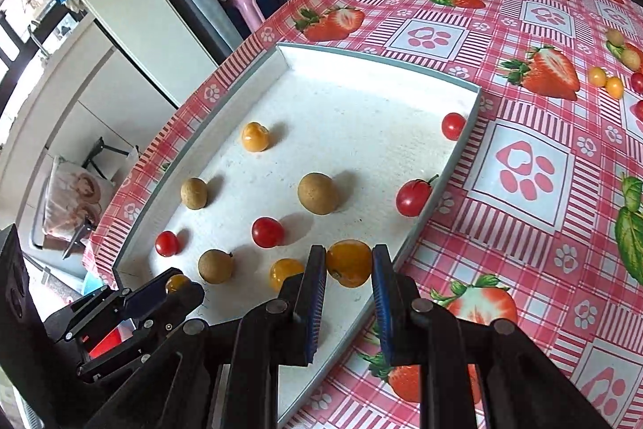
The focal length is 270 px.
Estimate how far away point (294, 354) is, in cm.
6.4
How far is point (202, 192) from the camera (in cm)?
21.2
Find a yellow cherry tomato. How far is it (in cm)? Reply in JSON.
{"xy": [349, 259], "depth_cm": 11.6}
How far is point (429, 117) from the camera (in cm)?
20.1
